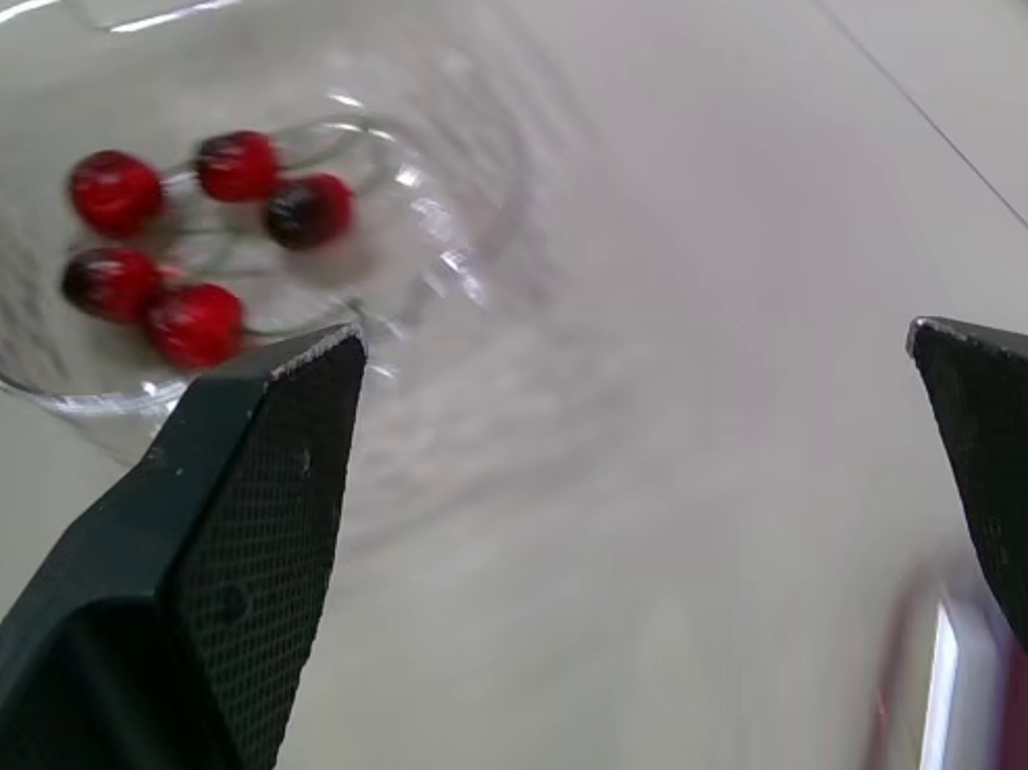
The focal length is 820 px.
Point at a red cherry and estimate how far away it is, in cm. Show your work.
Location: (117, 196)
Opposite edges: (86, 158), (144, 223)
Size in pixels = √((144 - 86)² + (223 - 158)²) = 87 px
True size ≈ 2.9 cm
Distance = focal length · true size / size in pixels = 820 · 2.9 / 87 = 27.3 cm
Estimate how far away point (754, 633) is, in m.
0.234
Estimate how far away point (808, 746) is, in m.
0.219
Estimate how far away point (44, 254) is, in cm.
28.0
